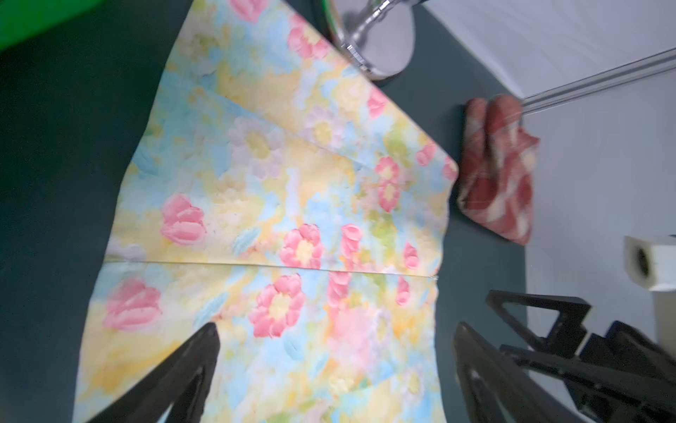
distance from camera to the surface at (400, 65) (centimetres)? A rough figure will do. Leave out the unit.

29

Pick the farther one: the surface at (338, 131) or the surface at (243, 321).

surface at (338, 131)

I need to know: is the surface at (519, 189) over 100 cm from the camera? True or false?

False

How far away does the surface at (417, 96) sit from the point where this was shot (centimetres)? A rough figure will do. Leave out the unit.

35

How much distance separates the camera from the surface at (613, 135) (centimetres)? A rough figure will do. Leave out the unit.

50

